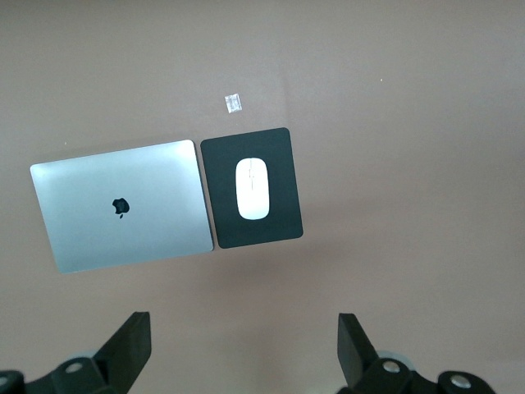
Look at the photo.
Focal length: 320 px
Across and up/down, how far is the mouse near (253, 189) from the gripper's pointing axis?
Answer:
Left by 1.1 centimeters, then up by 4.6 centimeters.
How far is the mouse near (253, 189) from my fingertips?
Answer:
42.0 centimeters.
